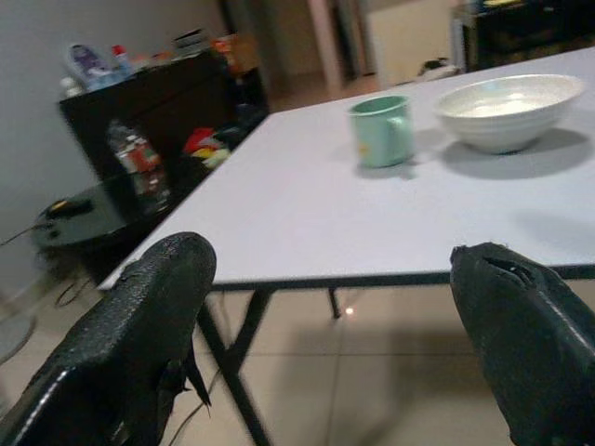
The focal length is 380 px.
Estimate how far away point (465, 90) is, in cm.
53.5
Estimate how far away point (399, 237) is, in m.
0.378
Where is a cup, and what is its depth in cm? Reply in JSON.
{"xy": [381, 121], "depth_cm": 48.3}
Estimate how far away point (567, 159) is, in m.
0.427
